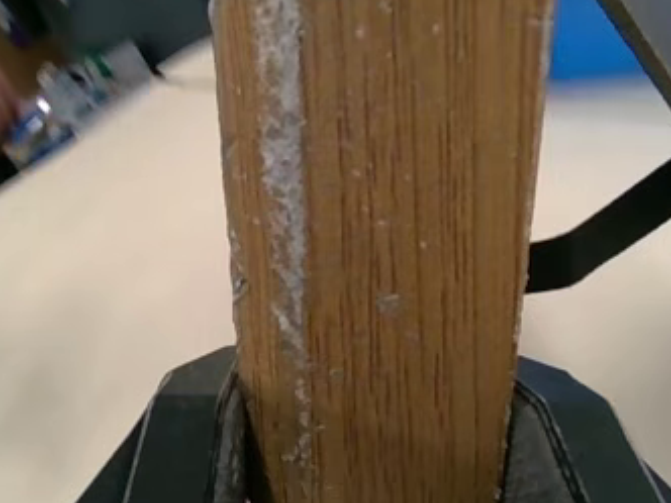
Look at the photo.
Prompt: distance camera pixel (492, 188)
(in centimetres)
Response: About 7.4 centimetres.

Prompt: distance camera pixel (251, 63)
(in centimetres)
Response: About 7.1 centimetres.

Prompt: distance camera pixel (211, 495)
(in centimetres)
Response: About 6.4 centimetres.

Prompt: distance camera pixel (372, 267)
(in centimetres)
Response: About 7.4 centimetres.

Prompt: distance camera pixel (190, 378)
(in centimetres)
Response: About 8.2 centimetres.

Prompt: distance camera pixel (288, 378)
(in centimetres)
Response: About 7.7 centimetres.

